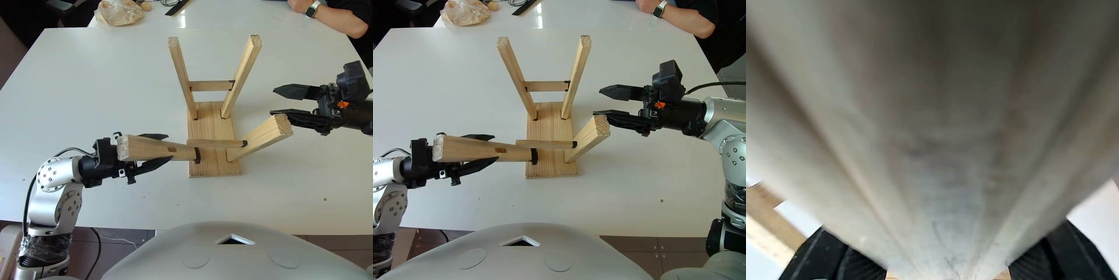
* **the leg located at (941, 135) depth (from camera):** 40 millimetres
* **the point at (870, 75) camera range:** 35 millimetres
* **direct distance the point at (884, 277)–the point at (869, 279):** 12 millimetres
